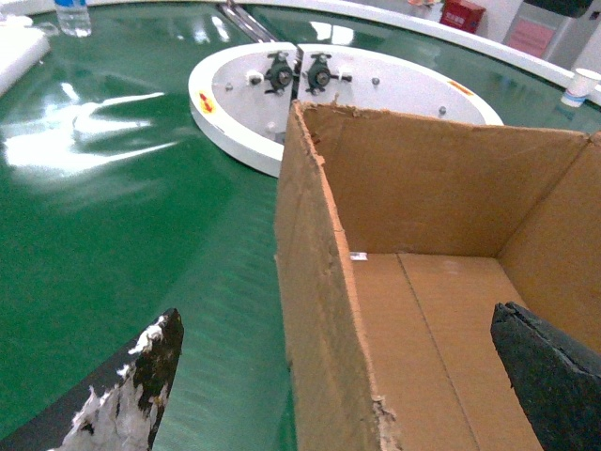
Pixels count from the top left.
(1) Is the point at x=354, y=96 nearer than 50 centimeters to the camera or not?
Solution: No
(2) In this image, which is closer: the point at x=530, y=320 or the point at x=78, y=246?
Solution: The point at x=530, y=320
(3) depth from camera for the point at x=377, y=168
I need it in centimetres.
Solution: 38.6 centimeters
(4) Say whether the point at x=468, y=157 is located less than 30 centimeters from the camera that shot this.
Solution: No
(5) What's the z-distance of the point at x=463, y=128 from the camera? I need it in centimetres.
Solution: 36.6 centimeters
